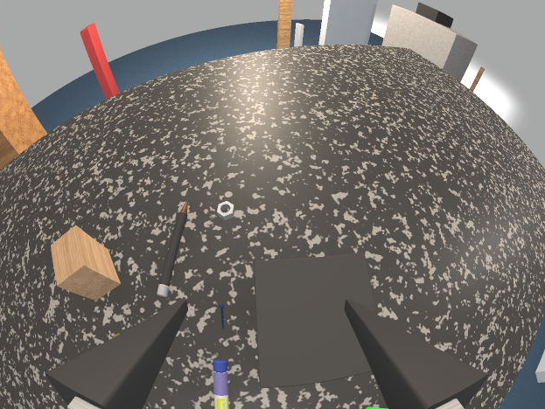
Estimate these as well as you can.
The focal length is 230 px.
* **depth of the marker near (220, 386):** 6.3 inches
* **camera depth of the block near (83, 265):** 6.3 inches
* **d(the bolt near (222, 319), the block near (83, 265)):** 6.0 inches
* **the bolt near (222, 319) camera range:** 8.1 inches
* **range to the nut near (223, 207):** 10.9 inches
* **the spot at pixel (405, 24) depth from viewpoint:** 36.2 inches
